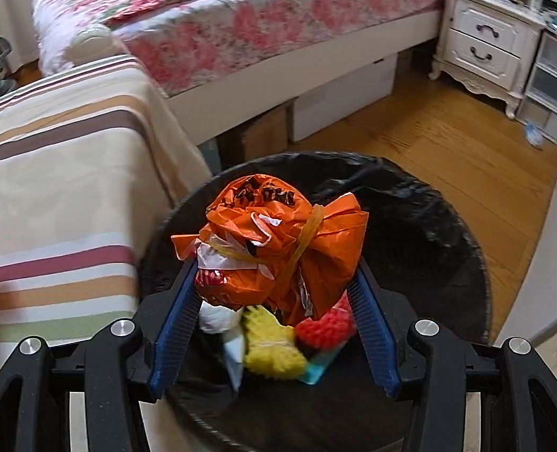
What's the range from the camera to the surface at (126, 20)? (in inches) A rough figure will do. 20 inches
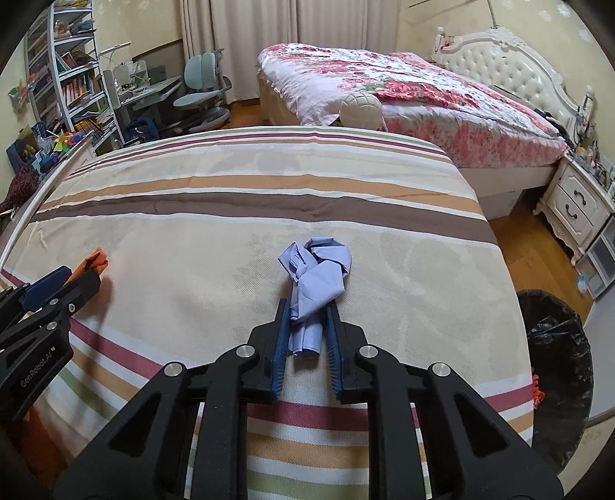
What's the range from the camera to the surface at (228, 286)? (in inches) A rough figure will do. 6 inches
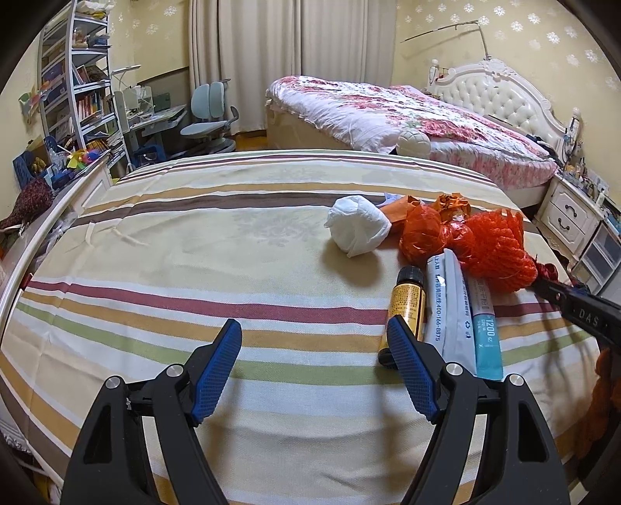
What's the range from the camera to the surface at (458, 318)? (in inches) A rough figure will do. 5 inches
